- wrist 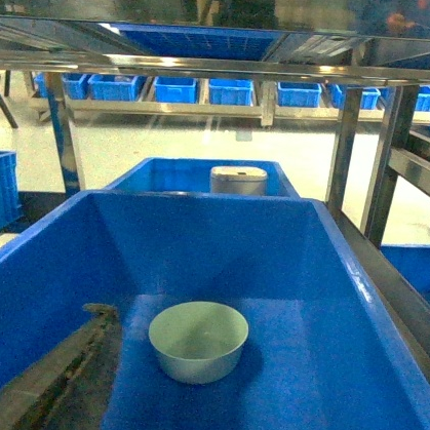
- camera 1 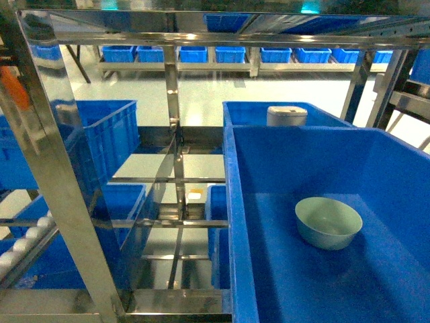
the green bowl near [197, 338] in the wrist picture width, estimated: 11.2 centimetres
